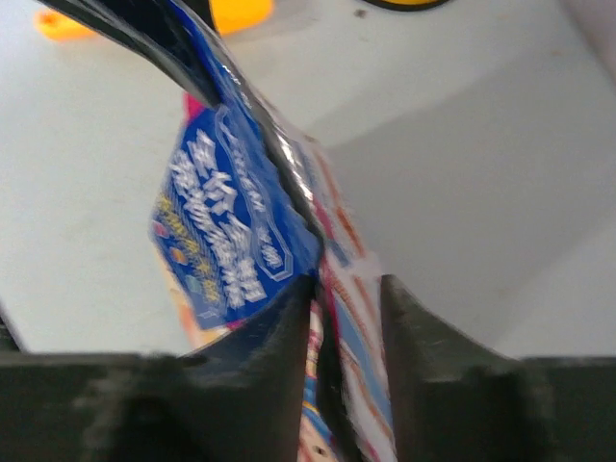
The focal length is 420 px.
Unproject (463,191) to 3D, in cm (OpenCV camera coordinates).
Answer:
(17.4, -4.5, 45.0)

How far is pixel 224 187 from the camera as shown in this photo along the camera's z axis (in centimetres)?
19.3

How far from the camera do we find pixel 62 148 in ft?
1.433

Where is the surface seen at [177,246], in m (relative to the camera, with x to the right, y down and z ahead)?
(-0.077, 0.009, 0.254)

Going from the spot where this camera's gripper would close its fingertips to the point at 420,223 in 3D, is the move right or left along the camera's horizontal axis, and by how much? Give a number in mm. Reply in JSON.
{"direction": "right", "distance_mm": 109}

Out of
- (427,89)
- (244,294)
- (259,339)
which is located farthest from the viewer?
(427,89)

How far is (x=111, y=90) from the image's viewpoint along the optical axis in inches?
17.59

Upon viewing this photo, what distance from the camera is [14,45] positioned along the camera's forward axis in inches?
17.63

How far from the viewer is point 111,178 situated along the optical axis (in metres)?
0.435

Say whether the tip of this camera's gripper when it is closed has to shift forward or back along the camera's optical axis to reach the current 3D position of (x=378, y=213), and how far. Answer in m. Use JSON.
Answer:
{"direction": "forward", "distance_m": 0.294}

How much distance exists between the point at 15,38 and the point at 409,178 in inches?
17.01

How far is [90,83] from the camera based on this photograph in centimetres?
44.7

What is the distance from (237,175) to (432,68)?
37.3cm

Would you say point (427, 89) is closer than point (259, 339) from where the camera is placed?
No

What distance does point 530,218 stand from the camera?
450 millimetres

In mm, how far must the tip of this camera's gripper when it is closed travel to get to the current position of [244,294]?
71

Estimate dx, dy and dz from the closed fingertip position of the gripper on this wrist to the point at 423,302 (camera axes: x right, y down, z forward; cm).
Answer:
(11.0, 5.8, 28.4)

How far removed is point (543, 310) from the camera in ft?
1.434

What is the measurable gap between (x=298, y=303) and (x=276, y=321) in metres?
0.016

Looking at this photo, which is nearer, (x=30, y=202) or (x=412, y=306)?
(x=412, y=306)

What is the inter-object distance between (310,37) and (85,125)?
0.836 ft

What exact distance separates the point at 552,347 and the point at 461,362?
1.476 ft

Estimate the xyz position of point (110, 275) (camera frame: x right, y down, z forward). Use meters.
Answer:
(-0.192, 0.044, 0.424)

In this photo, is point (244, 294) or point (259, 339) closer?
point (259, 339)

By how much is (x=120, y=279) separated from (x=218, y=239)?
257 mm

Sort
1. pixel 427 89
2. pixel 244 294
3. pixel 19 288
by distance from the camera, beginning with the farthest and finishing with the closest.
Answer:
pixel 427 89
pixel 19 288
pixel 244 294

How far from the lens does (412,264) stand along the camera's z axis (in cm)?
43.7
